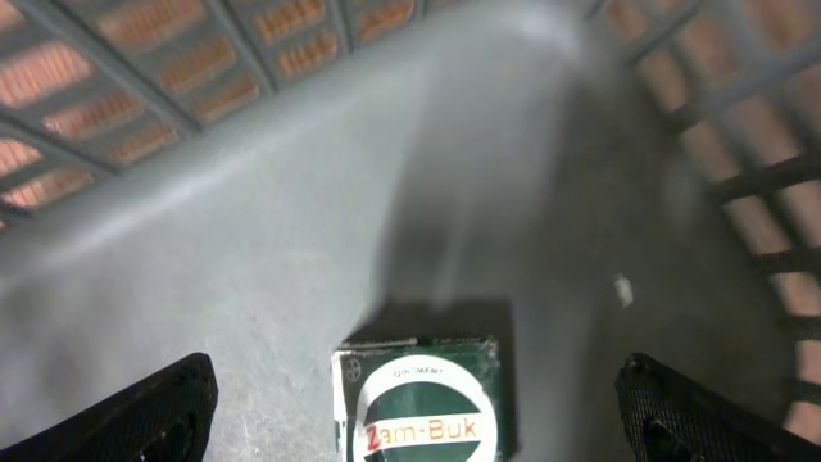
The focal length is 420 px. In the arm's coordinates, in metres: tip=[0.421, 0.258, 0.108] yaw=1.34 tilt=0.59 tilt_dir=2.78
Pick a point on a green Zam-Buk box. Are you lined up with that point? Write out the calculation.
Green Zam-Buk box: at (417, 389)
Spot straight below the gripper: (397, 344)
Offset right in the picture ≈ 0.007 m
Offset up in the picture ≈ -0.016 m
Picture right, in the arm's axes = (cos(yaw), sin(yaw)) = (cos(1.34), sin(1.34)) = (0.229, 0.973)
Picture up, in the arm's axes = (-sin(yaw), cos(yaw)) = (-0.973, 0.229)
Move = offset right × picture right + offset up × picture up = 0.007 × (0.229, 0.973) + (-0.016) × (-0.973, 0.229) = (0.017, 0.003) m
Target = tip + move = (0.421, 0.258) + (0.017, 0.003) = (0.438, 0.261) m
Length of the move = √(0.017² + 0.003²) = 0.017 m
Lined up (within 0.02 m)? 0.017 < 0.02, so yes
